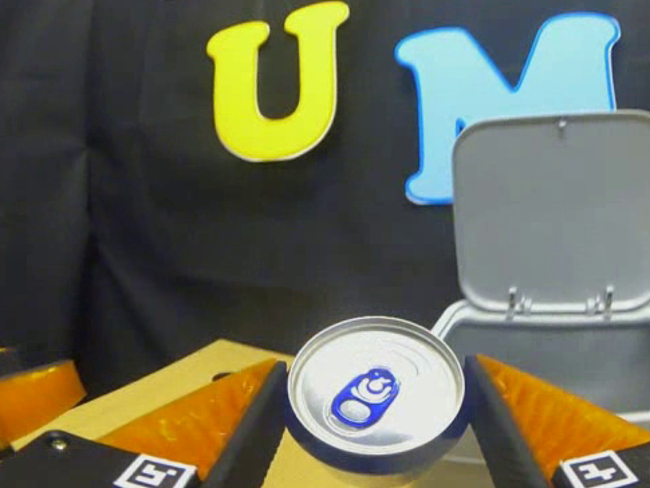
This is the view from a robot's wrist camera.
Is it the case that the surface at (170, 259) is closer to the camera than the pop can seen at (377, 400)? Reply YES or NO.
NO
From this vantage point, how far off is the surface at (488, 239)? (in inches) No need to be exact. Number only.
14
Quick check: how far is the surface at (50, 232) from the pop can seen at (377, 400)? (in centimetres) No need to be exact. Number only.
109
